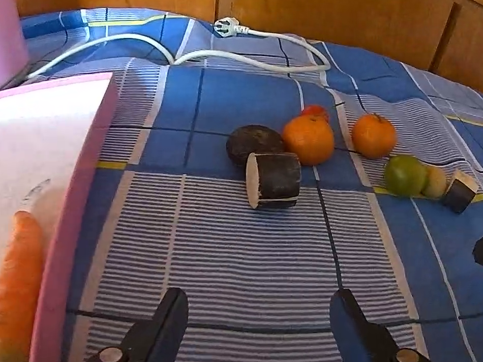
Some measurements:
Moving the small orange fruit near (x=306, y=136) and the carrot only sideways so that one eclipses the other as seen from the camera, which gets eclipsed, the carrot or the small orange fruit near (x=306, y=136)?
the small orange fruit
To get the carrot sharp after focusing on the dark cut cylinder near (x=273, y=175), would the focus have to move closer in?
yes
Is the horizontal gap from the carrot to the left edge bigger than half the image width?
no
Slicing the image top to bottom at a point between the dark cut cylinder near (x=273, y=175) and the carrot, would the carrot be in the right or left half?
left
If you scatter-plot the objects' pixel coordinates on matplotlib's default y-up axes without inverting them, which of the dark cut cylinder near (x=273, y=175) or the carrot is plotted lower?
the dark cut cylinder
